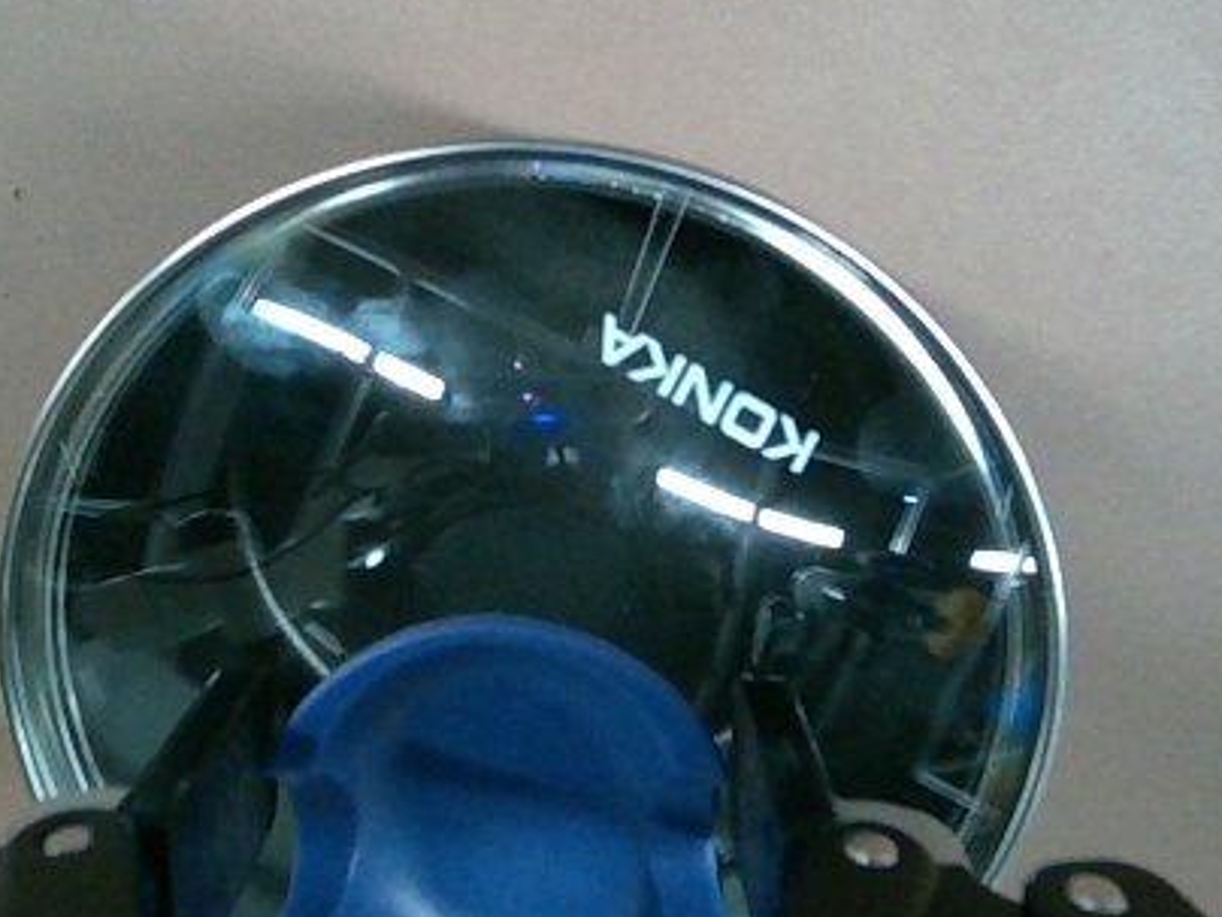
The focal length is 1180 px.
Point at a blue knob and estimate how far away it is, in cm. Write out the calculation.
Position in the image: (500, 827)
Edge pixels: (294, 838), (714, 822)
Size in pixels = sqrt((714 - 294)^2 + (838 - 822)^2) = 420 px
Real size ≈ 5.3 cm
Depth = focal length * real size / size in pixels = 1180 * 5.3 / 420 = 14.9 cm
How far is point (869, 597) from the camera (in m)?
0.196
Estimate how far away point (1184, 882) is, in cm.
28.7
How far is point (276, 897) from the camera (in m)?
0.199
